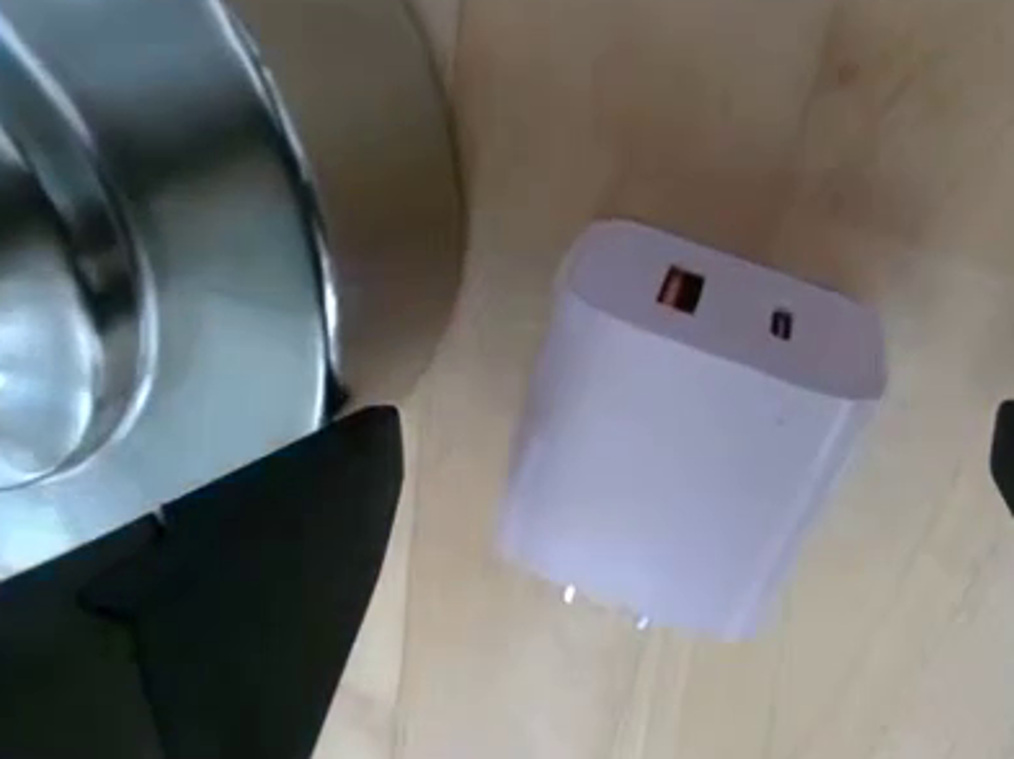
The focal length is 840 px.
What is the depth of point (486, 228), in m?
0.124
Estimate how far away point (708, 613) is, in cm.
11.2
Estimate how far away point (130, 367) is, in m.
0.100
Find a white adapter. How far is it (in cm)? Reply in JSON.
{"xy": [710, 370], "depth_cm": 9.5}
